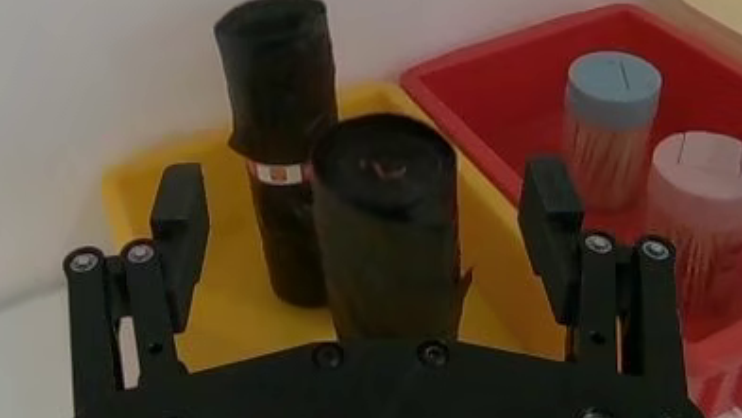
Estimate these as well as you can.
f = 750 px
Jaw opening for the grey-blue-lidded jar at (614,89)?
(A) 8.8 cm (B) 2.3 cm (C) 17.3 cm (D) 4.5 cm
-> (D)
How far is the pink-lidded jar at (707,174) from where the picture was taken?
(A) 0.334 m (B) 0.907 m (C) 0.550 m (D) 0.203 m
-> (A)
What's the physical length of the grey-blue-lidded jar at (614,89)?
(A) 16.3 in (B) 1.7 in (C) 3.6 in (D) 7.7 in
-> (C)
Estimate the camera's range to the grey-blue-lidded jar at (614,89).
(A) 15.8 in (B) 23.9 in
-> (A)
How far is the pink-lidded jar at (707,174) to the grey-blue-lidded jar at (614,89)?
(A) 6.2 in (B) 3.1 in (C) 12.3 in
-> (B)
